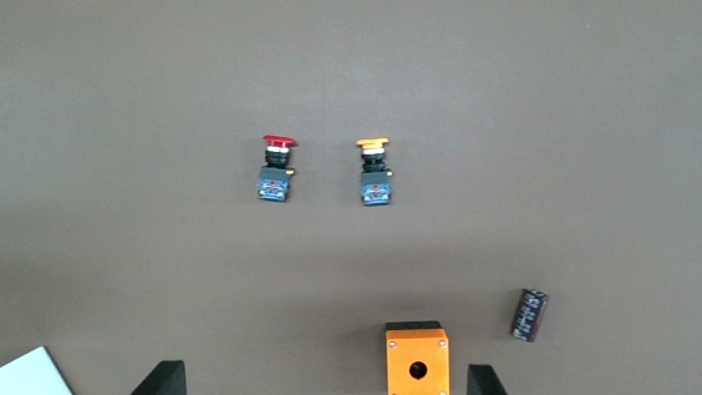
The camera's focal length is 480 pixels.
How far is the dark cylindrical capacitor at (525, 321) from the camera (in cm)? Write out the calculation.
Physical size ≈ 6.4 cm
Opposite edges: (520, 339), (536, 291)
Size in pixels = √((536 − 520)² + (339 − 291)²) = 51 px
Depth = focal length × physical size ÷ size in pixels = 480 × 6.4 ÷ 51 = 60.2 cm
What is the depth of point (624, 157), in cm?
60.6
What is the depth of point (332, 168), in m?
0.612
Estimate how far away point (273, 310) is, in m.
0.629
